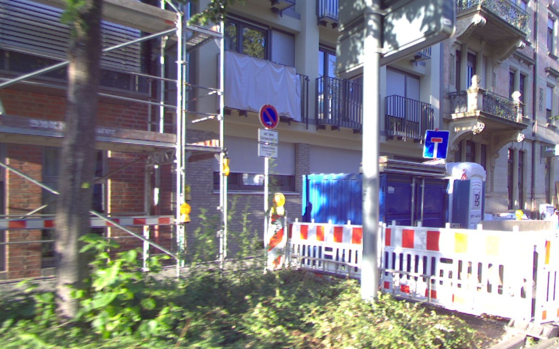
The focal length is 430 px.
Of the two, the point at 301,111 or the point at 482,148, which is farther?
the point at 482,148

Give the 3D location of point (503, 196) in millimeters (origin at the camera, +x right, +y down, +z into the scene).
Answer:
(10399, 991, 18976)

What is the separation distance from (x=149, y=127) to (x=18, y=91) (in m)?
2.20

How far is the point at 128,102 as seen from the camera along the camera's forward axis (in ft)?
29.3

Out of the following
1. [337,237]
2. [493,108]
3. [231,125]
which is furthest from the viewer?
[493,108]

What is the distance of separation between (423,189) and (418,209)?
1.26ft

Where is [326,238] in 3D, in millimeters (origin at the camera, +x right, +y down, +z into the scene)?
(797, 1021, 7035)

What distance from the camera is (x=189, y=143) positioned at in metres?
8.79

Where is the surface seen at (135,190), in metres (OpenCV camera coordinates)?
(-2.89, 0.32, 9.02)

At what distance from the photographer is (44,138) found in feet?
23.0

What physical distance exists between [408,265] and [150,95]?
5946mm

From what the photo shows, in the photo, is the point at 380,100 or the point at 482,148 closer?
the point at 380,100

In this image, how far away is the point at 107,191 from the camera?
8.85 m

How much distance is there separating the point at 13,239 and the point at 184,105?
12.7ft

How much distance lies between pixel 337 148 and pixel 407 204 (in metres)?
5.86

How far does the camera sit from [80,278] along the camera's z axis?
760cm

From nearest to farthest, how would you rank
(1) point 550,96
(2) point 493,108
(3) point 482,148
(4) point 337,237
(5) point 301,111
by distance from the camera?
(4) point 337,237, (5) point 301,111, (2) point 493,108, (3) point 482,148, (1) point 550,96

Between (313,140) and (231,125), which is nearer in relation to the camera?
(231,125)

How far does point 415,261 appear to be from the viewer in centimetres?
717

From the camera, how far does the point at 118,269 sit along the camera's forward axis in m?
8.51

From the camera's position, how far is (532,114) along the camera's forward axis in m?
21.0

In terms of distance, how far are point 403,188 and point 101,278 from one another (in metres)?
5.39

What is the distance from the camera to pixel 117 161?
29.0 ft
